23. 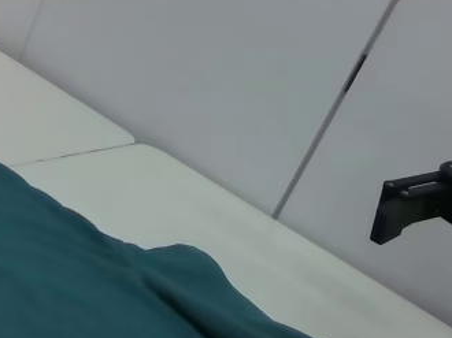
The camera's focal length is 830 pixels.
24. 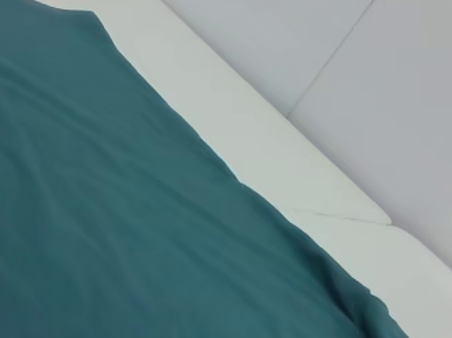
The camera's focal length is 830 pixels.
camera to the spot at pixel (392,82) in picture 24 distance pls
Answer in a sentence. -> Its depth is about 95.3 centimetres.
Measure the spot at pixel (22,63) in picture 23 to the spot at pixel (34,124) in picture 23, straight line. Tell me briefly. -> 21.1 centimetres or so.
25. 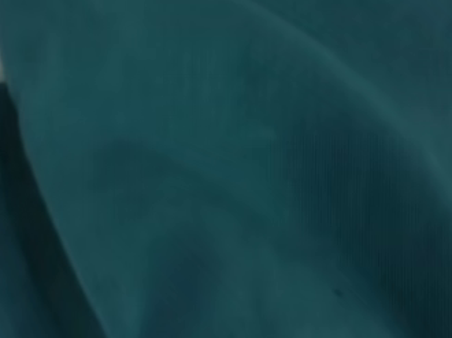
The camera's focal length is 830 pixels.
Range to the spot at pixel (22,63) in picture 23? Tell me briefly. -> Around 103.8 centimetres.
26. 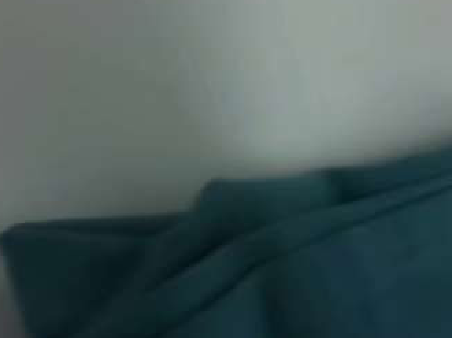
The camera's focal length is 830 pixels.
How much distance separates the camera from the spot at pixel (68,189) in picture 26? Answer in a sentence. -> That's 21.8 centimetres.
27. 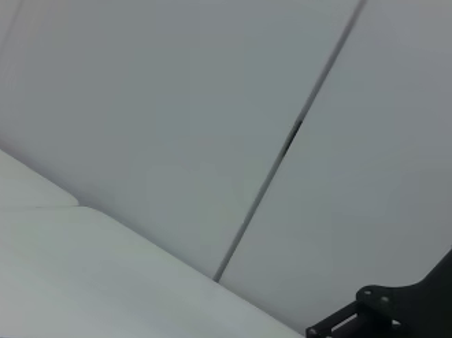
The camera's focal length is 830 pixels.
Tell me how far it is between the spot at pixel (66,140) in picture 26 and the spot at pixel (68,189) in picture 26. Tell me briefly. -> 1.4 centimetres or so.
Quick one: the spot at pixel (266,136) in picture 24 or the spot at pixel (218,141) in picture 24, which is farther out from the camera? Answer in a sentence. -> It's the spot at pixel (266,136) in picture 24.
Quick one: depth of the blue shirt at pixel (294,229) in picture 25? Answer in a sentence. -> Its depth is about 22.6 centimetres.
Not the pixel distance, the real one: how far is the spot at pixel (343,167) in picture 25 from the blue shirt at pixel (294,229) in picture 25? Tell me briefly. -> approx 2.2 centimetres
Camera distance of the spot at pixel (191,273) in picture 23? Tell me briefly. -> About 67.7 centimetres from the camera.
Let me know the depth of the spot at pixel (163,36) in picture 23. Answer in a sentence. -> It's roughly 95.4 centimetres from the lens.
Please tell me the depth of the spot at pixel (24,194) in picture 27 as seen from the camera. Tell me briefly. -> Somewhere near 88.6 centimetres.
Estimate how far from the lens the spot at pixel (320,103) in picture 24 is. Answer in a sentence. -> Its depth is about 100.8 centimetres.
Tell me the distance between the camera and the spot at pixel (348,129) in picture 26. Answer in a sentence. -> The camera is 30.3 centimetres from the spot at pixel (348,129) in picture 26.
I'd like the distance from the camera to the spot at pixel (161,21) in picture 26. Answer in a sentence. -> It's about 25.7 centimetres away.
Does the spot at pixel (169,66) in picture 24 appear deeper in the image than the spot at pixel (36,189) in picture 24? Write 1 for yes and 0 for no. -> 1
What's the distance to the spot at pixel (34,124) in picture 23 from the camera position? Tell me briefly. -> 85.4 centimetres, roughly.
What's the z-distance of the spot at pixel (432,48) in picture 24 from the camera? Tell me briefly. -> Roughly 92.7 centimetres from the viewpoint.
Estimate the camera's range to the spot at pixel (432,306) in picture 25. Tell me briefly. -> Maybe 22.7 centimetres.
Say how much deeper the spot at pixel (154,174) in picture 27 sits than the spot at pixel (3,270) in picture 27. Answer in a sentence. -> That's about 29.1 centimetres.
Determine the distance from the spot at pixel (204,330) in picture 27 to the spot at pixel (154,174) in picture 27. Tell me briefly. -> Approximately 24.9 centimetres.
